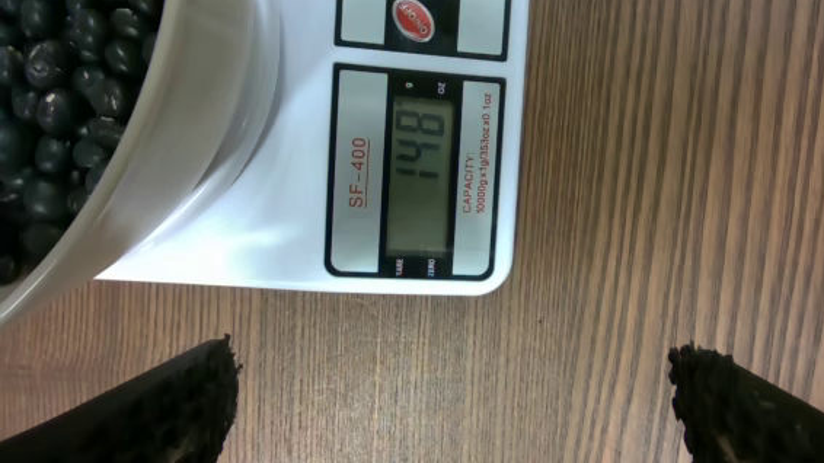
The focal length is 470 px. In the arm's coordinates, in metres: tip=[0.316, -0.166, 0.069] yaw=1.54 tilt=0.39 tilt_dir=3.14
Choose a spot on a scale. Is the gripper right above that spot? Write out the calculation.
Scale: at (367, 207)
Spot straight below the gripper: (467, 290)
Error right in the picture ~ -0.033 m
Error up in the picture ~ 0.027 m
Picture right, in the arm's axes = (cos(yaw), sin(yaw)) = (cos(1.54), sin(1.54)) = (0.031, 1.000)
Picture up, in the arm's axes = (-sin(yaw), cos(yaw)) = (-1.000, 0.031)
Move = error right * picture right + error up * picture up = -0.033 * (0.031, 1.000) + 0.027 * (-1.000, 0.031) = (-0.028, -0.032) m
Target = tip + move = (0.316, -0.166) + (-0.028, -0.032) = (0.288, -0.198) m
Length of the move = sqrt((-0.028)**2 + (-0.032)**2) = 0.043 m
Lined up (within 0.02 m)? 0.043 >= 0.02, so no
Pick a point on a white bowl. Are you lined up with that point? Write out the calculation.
White bowl: at (172, 165)
Spot straight below the gripper: (467, 290)
Error right in the picture ~ -0.052 m
Error up in the picture ~ 0.040 m
Picture right, in the arm's axes = (cos(yaw), sin(yaw)) = (cos(1.54), sin(1.54)) = (0.031, 1.000)
Picture up, in the arm's axes = (-sin(yaw), cos(yaw)) = (-1.000, 0.031)
Move = error right * picture right + error up * picture up = -0.052 * (0.031, 1.000) + 0.040 * (-1.000, 0.031) = (-0.042, -0.051) m
Target = tip + move = (0.316, -0.166) + (-0.042, -0.051) = (0.274, -0.217) m
Length of the move = sqrt((-0.042)**2 + (-0.051)**2) = 0.066 m
Lined up (within 0.02 m)? 0.066 >= 0.02, so no
